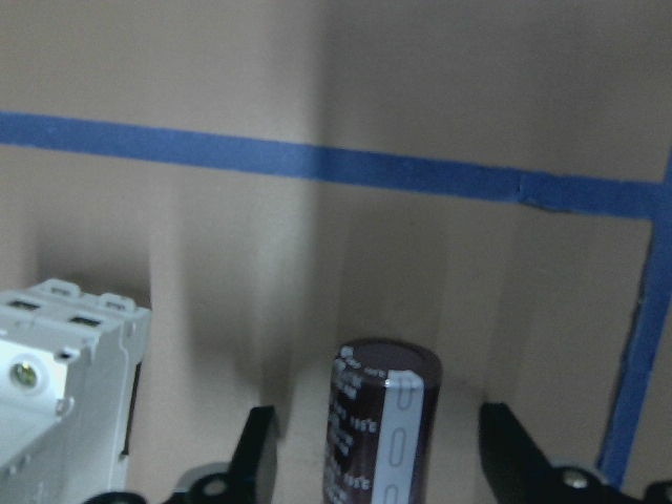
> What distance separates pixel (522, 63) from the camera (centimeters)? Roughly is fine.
Depth: 13 cm.
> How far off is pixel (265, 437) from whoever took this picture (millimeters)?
Pixel (265, 437) sits about 134 mm away.
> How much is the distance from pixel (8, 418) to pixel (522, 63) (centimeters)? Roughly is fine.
roughly 15 cm
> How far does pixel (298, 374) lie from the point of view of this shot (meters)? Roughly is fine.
Its depth is about 0.15 m.
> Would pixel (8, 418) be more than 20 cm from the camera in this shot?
no
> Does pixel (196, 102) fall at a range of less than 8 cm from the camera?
no
